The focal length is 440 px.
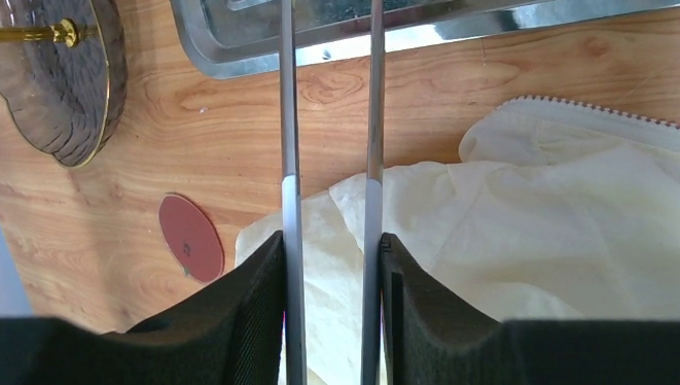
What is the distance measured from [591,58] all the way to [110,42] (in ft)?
1.028

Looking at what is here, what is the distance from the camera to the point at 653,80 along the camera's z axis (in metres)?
0.168

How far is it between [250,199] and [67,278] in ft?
1.418

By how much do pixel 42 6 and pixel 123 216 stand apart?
211mm

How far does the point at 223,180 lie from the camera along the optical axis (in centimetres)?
34.7

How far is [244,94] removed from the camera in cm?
30.3

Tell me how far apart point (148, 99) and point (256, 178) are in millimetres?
128

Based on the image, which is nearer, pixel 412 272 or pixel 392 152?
pixel 412 272

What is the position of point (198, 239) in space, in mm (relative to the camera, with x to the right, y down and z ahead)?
(-124, 41, 393)

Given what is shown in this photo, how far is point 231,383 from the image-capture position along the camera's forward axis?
0.079 metres

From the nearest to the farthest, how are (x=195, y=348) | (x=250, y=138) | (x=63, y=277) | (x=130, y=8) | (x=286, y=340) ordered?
(x=195, y=348) < (x=286, y=340) < (x=250, y=138) < (x=130, y=8) < (x=63, y=277)

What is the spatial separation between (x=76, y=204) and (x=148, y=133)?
20.5cm

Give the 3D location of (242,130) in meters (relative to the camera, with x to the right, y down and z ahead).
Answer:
(-0.069, -0.044, 0.315)

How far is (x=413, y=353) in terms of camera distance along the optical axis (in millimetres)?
74

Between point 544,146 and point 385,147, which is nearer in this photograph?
point 544,146

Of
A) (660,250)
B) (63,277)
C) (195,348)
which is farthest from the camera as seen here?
(63,277)

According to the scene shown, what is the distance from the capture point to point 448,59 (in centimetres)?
21.4

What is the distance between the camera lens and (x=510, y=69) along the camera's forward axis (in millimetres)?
198

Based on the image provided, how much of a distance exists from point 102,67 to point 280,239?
34.2cm

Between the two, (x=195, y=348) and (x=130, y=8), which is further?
(x=130, y=8)

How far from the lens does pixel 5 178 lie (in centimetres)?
63.5

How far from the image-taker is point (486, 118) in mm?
198

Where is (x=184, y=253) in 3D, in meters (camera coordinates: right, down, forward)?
(-0.143, 0.056, 0.413)
